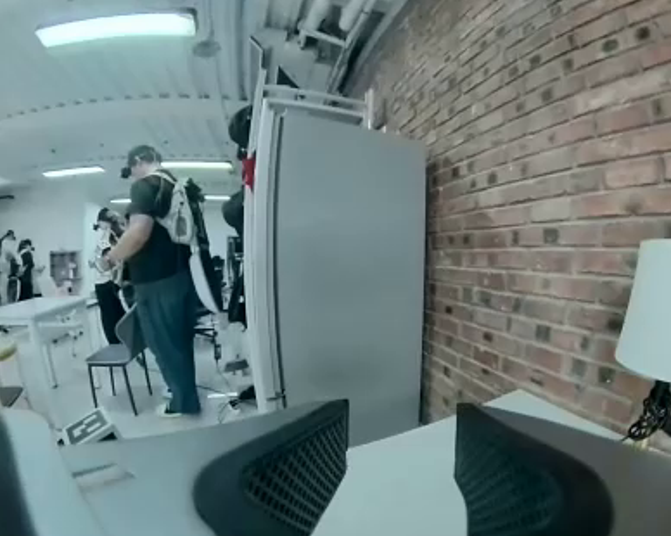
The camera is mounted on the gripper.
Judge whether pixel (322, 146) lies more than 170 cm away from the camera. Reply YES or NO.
NO
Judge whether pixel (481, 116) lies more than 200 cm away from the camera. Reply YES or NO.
NO
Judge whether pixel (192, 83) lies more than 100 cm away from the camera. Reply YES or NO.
YES
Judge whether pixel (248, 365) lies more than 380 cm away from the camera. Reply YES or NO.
NO
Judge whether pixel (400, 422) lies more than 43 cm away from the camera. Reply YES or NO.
YES
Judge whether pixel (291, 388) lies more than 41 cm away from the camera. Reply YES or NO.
YES
